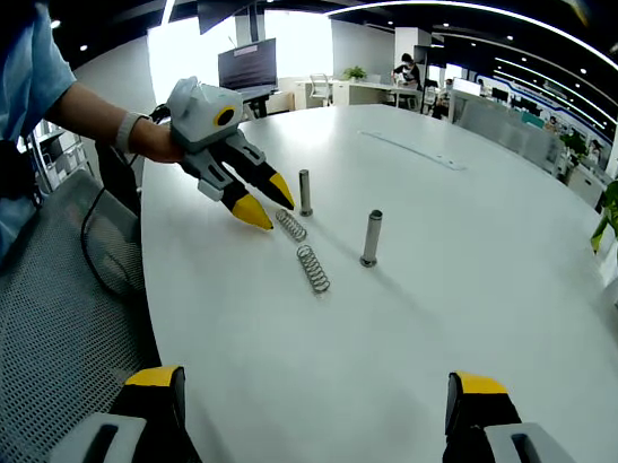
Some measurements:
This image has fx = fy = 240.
distance camera to the surface at (397, 124) = 29in.
camera-to-surface at (231, 313) distance = 8in.
additional distance the surface at (405, 236) beyond the surface at (469, 330) = 4in.
farther one between the surface at (160, 329) and the surface at (198, 166) = The surface at (198, 166).
the surface at (128, 365) distance from lens = 6in.
dist the surface at (198, 166) to the surface at (397, 124) = 29in.
